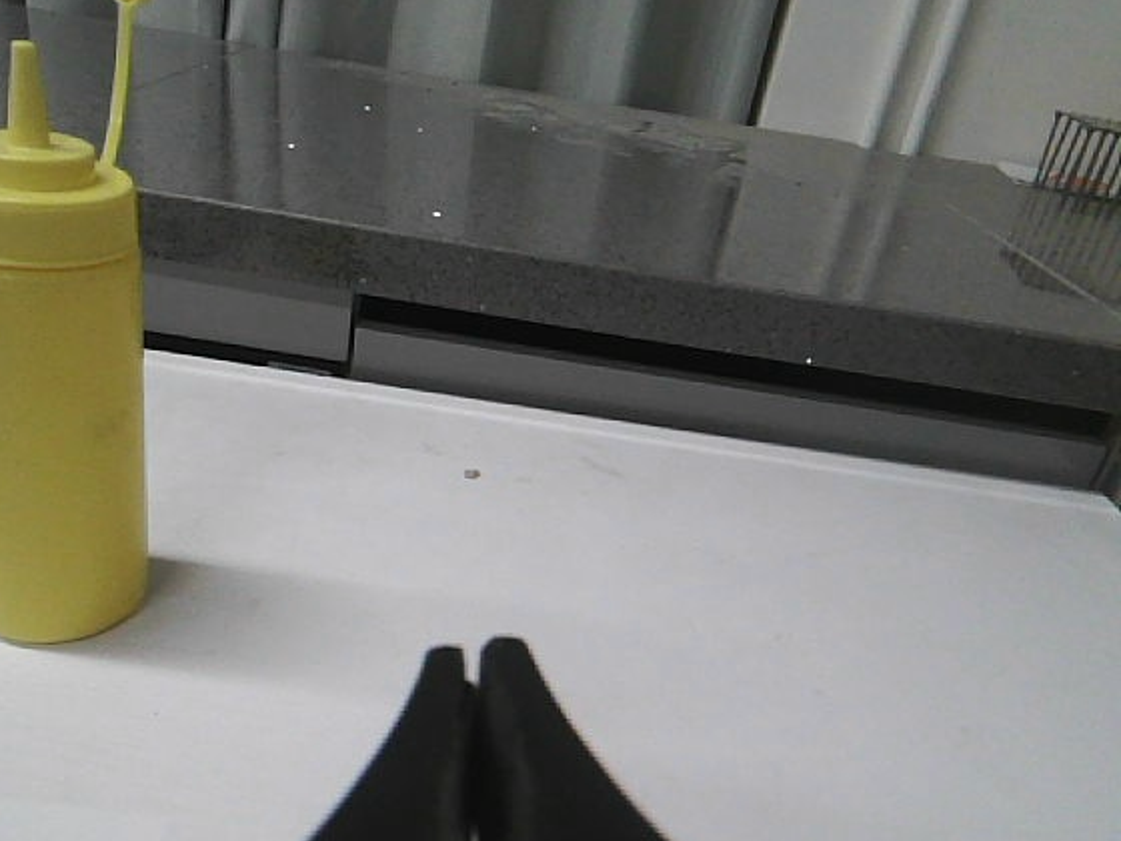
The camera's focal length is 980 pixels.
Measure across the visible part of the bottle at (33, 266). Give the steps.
True span: about 19.8 cm
Endpoints: (19, 42), (57, 642)
Span in the image = sqrt((57 - 19)^2 + (642 - 42)^2) = 601 px
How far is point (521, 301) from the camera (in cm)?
55.4
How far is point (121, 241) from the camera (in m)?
0.308
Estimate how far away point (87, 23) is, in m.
1.022
